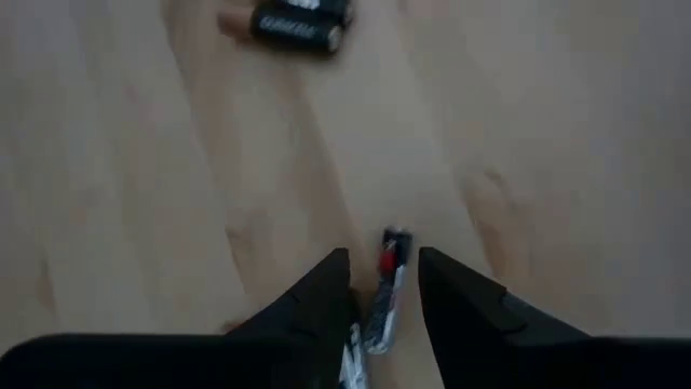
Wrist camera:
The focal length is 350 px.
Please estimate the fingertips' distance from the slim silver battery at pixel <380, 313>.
That's about 2.5 cm.
